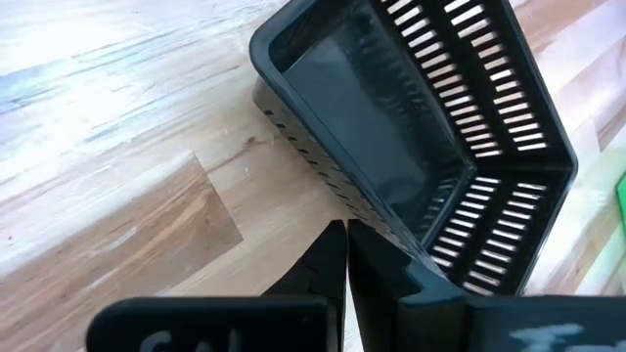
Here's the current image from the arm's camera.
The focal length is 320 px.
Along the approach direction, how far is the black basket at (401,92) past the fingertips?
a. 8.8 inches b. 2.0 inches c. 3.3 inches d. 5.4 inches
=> c
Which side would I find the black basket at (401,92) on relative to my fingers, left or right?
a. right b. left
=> a
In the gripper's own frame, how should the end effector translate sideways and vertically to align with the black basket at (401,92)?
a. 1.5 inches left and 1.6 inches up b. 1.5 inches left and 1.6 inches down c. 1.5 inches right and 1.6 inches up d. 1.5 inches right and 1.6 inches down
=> c
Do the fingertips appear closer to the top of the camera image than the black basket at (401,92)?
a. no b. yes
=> a
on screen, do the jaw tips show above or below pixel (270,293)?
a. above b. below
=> a
